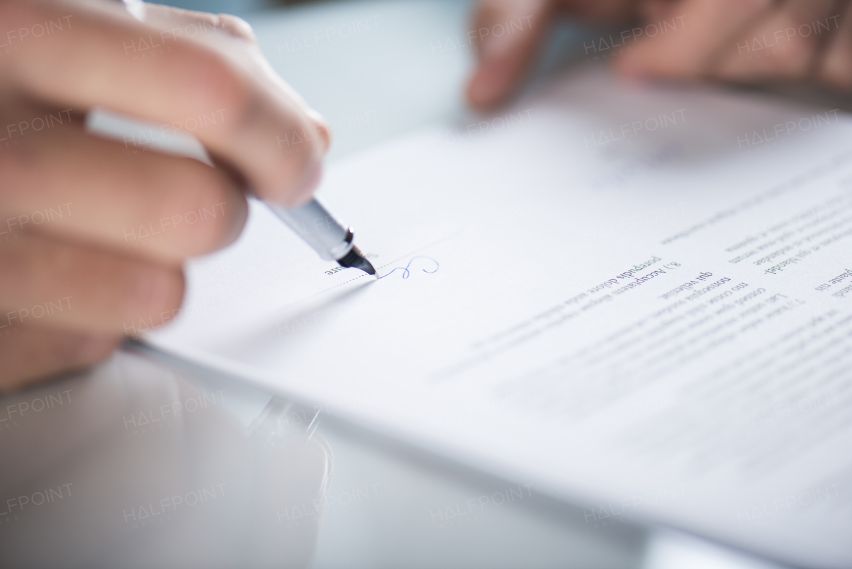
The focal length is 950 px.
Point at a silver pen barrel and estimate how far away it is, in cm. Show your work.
Pixel: (323, 234)
Edges: (264, 201), (375, 272)
Apparent size = √((375 - 264)² + (272 - 201)²) = 132 px
Real size ≈ 2.8 cm
Distance from the camera = focal length × real size / apparent size = 950 × 2.8 / 132 = 20.2 cm
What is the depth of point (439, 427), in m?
0.17
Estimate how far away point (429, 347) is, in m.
0.19
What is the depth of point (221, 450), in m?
0.18
